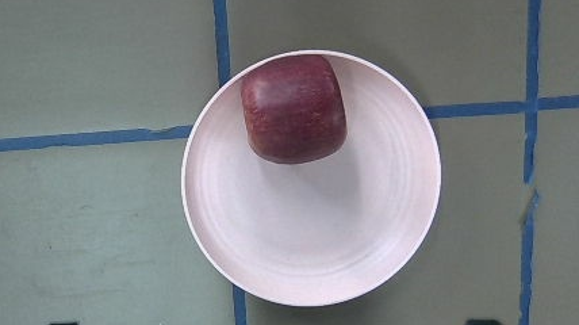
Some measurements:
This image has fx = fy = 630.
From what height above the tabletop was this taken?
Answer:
0.493 metres
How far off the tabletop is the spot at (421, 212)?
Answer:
0.023 metres
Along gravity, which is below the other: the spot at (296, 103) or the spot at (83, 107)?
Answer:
the spot at (83, 107)
